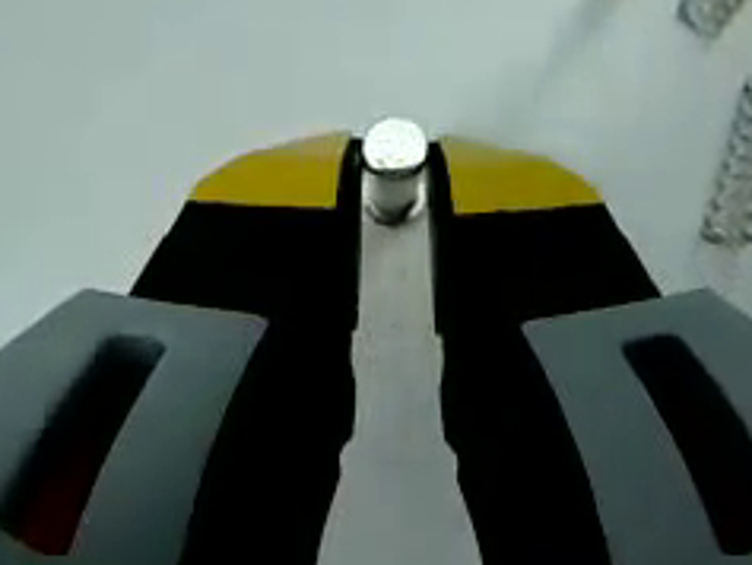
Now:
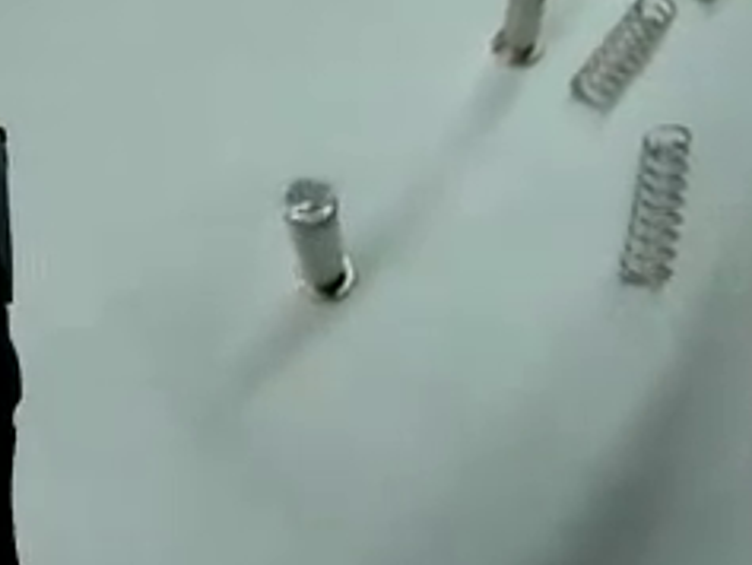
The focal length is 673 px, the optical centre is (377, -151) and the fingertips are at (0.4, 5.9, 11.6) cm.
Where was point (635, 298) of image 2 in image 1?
[715, 261]
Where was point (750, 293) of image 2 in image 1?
out of view
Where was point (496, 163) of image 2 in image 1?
[593, 86]
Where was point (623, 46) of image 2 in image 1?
out of view
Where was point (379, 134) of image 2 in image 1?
[467, 40]
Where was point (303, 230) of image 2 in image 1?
[381, 176]
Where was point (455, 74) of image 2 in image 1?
out of view
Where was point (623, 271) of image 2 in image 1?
[706, 230]
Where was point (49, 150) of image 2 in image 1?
[102, 26]
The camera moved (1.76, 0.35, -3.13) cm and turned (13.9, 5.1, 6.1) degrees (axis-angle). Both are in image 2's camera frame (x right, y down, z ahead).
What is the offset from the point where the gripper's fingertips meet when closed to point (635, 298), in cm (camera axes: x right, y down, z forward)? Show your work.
In image 1: (715, 261)
Lens distortion: too large to triangulate
Depth by eye ≈ 15.1 cm
Right of the camera ≈ 7.4 cm
Down from the camera ≈ 12.9 cm
Offset = (right, down, depth) - fingertips = (7.4, 12.9, 15.1) - (0.4, 5.9, 11.6) = (7.0, 7.0, 3.5) cm
Would the fingertips close on that exact spot? no
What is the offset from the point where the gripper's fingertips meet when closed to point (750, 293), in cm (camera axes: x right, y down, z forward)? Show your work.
In image 1: out of view, so can't triangulate
Depth by eye ≈ 14.5 cm
Right of the camera ≈ 11.1 cm
Down from the camera ≈ 13.3 cm
Offset = (right, down, depth) - fingertips = (11.1, 13.3, 14.5) - (0.4, 5.9, 11.6) = (10.7, 7.4, 2.9) cm
Would the fingertips close on that exact spot? no
